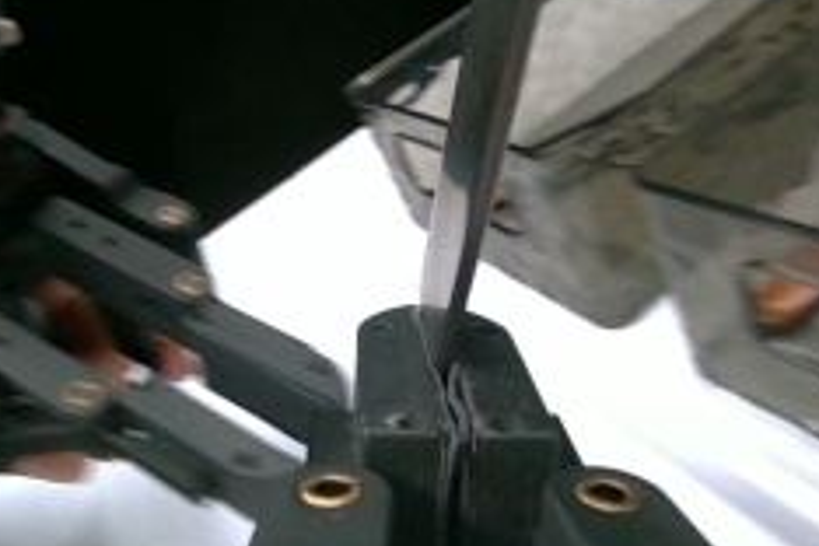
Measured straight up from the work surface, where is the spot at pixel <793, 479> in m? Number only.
0.000
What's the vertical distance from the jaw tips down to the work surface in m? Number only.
0.122
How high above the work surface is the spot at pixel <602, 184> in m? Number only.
0.054
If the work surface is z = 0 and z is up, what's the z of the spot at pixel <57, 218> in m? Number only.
0.143
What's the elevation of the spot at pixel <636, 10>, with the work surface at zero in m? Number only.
0.017
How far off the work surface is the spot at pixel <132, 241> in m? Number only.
0.132
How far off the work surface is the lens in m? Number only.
0.191
